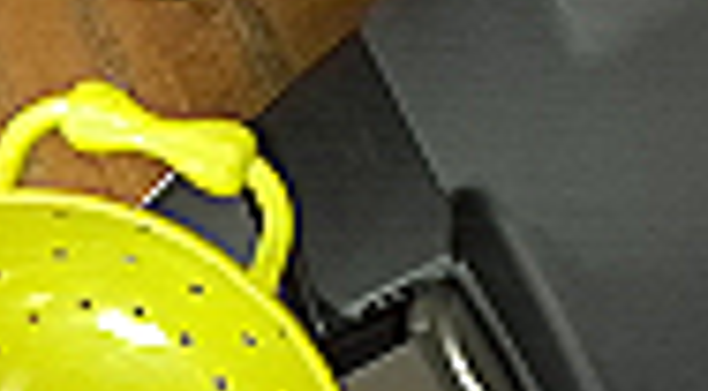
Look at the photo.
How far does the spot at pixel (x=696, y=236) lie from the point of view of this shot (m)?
0.450 meters
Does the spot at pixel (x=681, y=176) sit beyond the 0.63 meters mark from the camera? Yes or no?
No
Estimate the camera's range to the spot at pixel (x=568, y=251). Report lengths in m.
0.489 meters
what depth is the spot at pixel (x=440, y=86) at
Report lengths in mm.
544 millimeters
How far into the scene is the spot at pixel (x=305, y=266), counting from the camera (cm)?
65.5 centimeters
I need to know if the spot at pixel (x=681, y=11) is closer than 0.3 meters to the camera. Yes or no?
No
